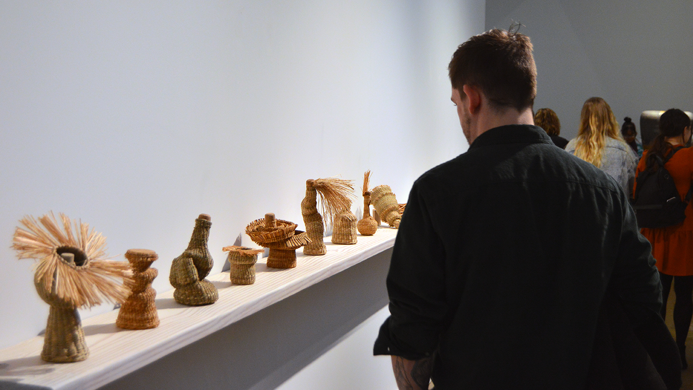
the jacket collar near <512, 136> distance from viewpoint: 1.35 m.
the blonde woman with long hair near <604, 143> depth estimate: 3.32 m.
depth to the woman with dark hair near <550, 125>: 4.00 m.
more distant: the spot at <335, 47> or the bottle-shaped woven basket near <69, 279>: The spot at <335, 47>.
